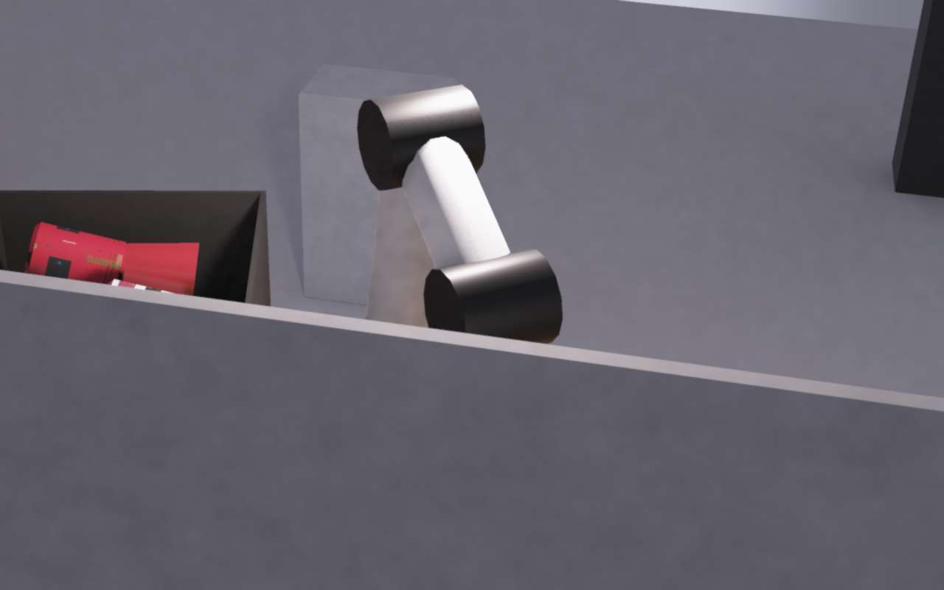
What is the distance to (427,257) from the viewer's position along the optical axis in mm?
1790

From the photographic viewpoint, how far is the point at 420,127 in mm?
1656

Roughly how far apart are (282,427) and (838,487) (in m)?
0.497

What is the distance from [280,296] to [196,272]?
1852 millimetres

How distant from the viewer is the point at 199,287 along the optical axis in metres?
2.260

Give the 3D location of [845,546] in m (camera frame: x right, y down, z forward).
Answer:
(0.327, 0.220, 1.286)

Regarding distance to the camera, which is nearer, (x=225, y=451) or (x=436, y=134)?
(x=225, y=451)

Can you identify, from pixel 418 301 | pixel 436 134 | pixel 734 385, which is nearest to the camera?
pixel 734 385

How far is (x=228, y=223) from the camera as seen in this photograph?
220.7 centimetres

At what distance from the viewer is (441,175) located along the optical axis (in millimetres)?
1637

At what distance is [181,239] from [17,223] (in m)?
0.242

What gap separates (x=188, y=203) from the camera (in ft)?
7.173

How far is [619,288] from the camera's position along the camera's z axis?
13.766 ft

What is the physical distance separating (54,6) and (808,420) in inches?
211.60

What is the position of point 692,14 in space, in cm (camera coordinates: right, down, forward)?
(93.1, -118.7, 621.8)

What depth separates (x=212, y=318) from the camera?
1.303 m

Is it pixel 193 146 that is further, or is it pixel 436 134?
pixel 193 146
